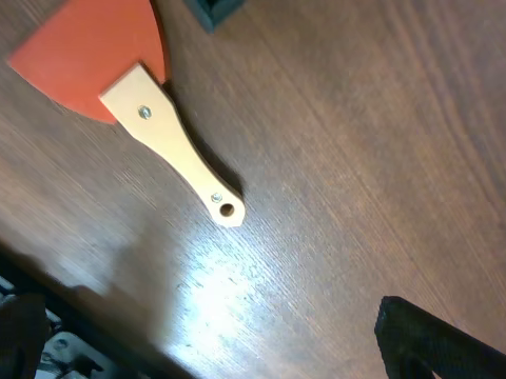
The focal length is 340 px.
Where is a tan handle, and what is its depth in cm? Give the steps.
Position in the image: (137, 101)
Endpoints: (119, 81), (241, 222)
Span in the image = sqrt((241 - 119)^2 + (222 - 81)^2) = 186 px
True span ≈ 12.6 cm
Depth = focal length * true span / span in the image = 340 * 12.6 / 186 = 23.0 cm
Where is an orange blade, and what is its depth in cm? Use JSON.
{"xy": [98, 37], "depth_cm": 20.3}
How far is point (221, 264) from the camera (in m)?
0.284
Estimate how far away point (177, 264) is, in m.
0.282
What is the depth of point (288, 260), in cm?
28.5
